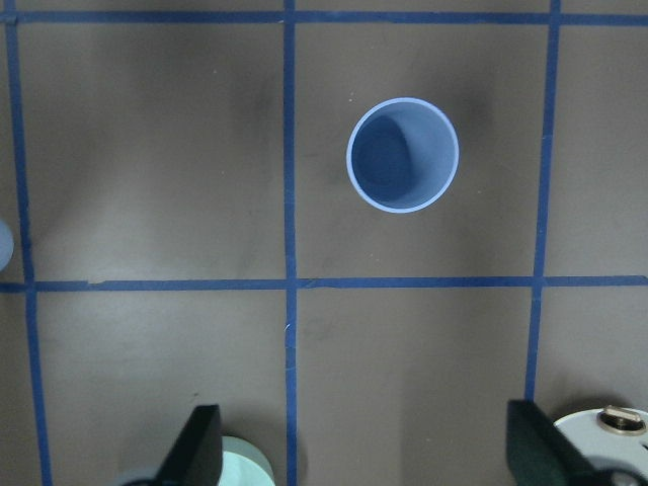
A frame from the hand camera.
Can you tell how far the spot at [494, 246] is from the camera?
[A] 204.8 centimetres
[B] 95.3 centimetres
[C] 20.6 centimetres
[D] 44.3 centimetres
D
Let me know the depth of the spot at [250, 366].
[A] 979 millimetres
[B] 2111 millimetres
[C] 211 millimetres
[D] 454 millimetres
D
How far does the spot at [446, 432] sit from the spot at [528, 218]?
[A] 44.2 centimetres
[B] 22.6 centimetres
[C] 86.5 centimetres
B
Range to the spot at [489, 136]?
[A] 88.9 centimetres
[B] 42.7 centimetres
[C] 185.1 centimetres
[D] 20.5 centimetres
B
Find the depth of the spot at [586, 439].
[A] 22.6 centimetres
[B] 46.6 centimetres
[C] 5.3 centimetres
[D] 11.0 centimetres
B
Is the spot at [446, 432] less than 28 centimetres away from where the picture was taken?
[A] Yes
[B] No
B
